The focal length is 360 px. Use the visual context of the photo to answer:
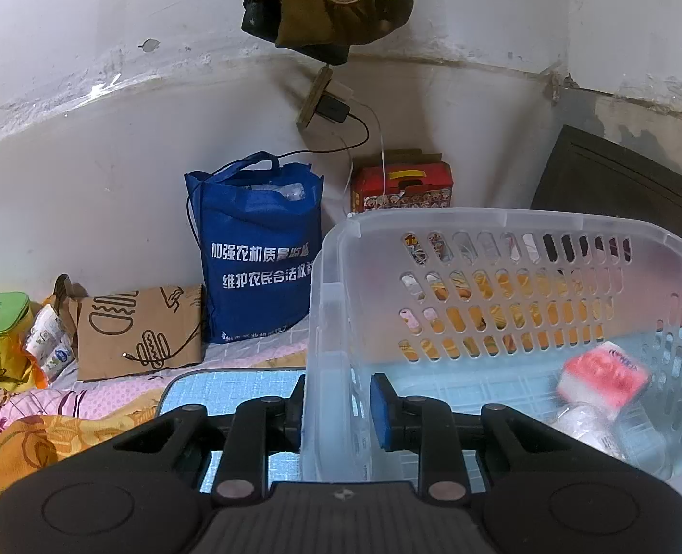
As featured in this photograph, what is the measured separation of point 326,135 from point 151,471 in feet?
2.556

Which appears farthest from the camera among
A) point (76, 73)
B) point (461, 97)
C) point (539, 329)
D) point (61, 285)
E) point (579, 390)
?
point (461, 97)

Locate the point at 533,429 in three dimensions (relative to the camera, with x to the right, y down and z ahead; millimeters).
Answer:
(50, 38, 76)

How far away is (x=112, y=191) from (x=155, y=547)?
0.769 m

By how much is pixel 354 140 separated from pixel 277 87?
0.218m

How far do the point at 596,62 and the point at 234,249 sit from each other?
1.196 meters

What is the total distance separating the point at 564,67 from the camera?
862mm

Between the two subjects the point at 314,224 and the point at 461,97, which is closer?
the point at 314,224

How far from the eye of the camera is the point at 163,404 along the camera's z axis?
24.8cm

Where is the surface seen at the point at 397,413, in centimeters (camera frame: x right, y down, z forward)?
(1.6, 3.8, 9.4)

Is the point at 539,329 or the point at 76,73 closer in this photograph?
the point at 539,329

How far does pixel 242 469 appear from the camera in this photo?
0.064 meters

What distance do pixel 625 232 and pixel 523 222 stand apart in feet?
0.314

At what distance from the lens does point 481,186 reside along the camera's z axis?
1000 mm

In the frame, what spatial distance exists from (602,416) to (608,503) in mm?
181

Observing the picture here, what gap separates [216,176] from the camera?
0.655 m

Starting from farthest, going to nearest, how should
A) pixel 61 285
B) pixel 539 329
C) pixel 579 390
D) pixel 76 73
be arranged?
pixel 61 285, pixel 76 73, pixel 539 329, pixel 579 390

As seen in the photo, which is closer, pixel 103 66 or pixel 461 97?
pixel 103 66

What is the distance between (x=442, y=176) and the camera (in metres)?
0.882

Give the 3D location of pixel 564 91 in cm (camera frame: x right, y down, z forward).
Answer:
(73.9, -63.6, 90.4)

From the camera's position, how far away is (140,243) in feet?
2.310

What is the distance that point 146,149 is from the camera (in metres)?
0.614

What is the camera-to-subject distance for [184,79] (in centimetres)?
57.5
